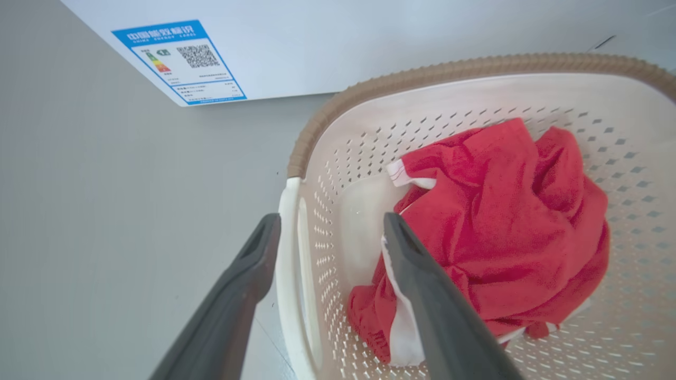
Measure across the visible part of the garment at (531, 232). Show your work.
Physical size ≈ 17.0 cm
Edges: (453, 135), (585, 299)
Size in the image = √((585 − 453)² + (299 − 135)²) = 211 px
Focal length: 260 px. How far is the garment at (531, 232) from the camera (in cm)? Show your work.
Depth = focal length × physical size / size in the image = 260 × 17.0 / 211 = 20.9 cm
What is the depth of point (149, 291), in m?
0.289
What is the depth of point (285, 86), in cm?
28.7
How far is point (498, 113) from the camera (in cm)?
22.2
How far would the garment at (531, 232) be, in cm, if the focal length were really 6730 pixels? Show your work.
Depth = focal length × physical size / size in the image = 6730 × 17.0 / 211 = 542.2 cm
